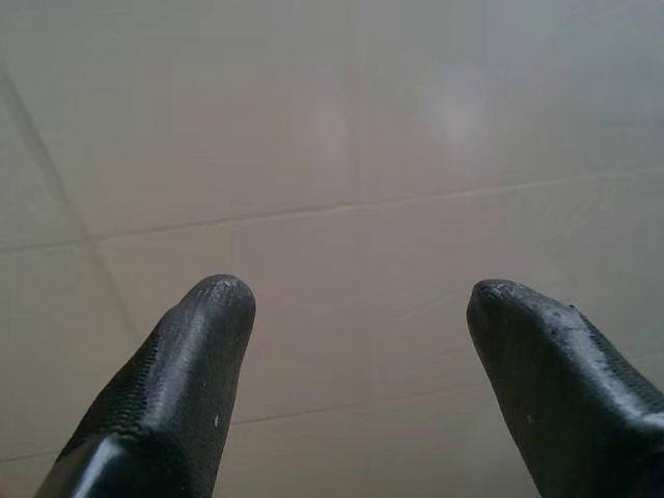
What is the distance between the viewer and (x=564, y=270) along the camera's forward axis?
0.391 meters

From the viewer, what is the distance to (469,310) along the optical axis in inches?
4.01

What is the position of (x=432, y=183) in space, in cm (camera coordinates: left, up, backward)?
(-7.1, 4.9, -31.5)

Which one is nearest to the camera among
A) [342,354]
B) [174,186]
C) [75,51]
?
[75,51]

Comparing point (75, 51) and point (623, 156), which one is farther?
point (623, 156)

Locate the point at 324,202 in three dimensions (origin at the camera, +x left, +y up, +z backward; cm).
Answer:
(0.8, 3.4, -31.3)

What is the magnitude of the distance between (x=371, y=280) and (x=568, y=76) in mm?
205

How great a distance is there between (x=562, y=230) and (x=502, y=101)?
5.52 inches

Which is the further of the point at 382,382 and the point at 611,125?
the point at 382,382

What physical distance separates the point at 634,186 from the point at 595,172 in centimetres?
4.3

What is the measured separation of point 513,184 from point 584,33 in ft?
0.348

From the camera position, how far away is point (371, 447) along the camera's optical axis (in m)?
0.546

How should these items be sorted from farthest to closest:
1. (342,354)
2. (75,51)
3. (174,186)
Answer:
(342,354) → (174,186) → (75,51)

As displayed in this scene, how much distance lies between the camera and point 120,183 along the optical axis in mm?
284

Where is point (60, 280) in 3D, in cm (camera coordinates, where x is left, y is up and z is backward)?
(21.1, -2.4, -32.6)

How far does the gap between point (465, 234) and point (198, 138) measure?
0.711ft

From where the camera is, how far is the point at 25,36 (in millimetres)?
226

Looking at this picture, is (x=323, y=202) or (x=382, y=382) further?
(x=382, y=382)

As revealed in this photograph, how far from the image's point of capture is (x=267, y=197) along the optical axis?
304 mm

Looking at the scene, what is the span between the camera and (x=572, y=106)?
291 mm

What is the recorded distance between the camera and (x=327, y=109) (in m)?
0.270

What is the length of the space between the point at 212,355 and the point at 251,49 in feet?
0.714

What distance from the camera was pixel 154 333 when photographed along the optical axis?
72mm
